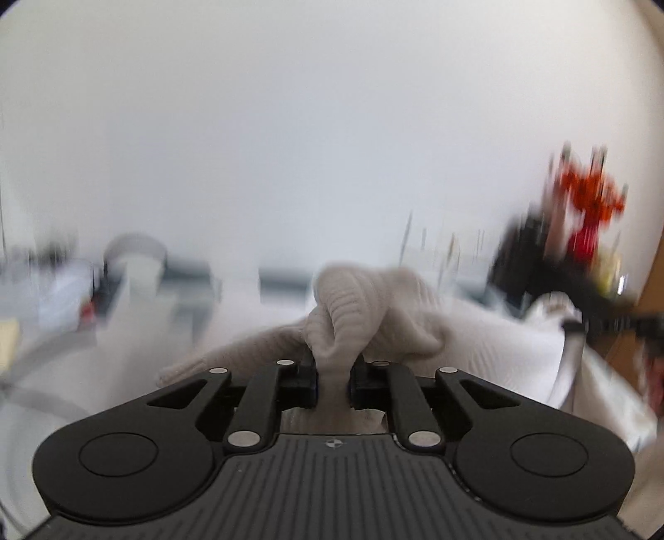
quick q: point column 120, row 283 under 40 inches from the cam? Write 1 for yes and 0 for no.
1

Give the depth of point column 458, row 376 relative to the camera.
around 3.4 inches

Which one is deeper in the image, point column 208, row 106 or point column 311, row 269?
point column 311, row 269

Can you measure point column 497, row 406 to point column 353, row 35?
around 23.6 inches

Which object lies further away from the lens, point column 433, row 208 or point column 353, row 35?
point column 433, row 208

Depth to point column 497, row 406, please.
around 2.9 inches

